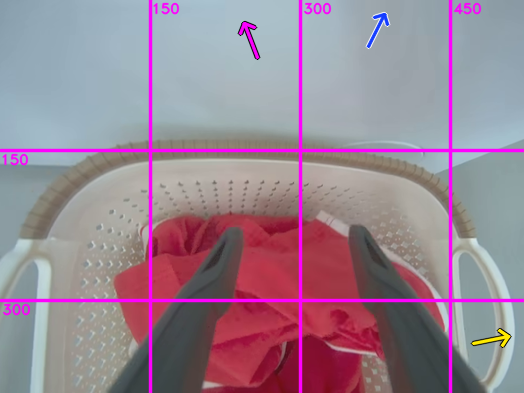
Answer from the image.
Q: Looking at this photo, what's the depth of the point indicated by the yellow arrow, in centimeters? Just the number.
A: 12.0
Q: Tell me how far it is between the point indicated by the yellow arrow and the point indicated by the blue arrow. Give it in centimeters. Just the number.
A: 17.2
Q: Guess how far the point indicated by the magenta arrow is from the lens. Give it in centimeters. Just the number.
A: 11.2
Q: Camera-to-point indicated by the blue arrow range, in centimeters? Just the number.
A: 10.4
